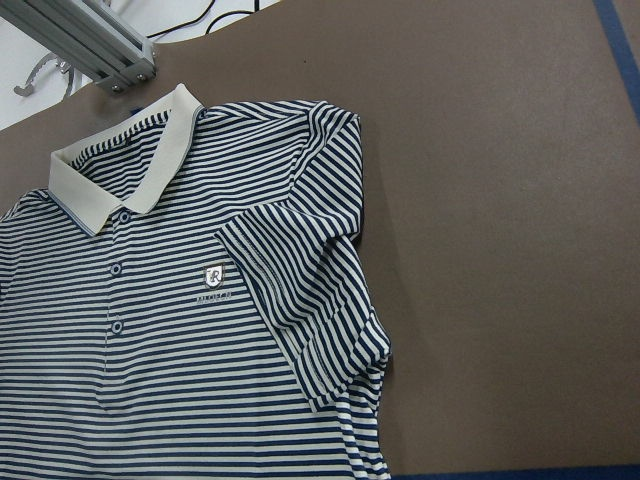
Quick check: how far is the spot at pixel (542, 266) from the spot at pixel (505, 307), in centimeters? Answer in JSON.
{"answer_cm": 3.2}
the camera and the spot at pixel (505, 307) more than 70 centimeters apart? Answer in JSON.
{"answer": false}
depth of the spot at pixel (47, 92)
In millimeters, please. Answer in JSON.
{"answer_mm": 735}
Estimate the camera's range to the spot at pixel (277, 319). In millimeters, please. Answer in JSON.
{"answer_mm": 318}
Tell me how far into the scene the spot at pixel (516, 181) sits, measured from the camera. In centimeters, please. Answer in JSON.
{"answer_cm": 29.4}
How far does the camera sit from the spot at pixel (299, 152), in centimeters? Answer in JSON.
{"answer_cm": 36.1}
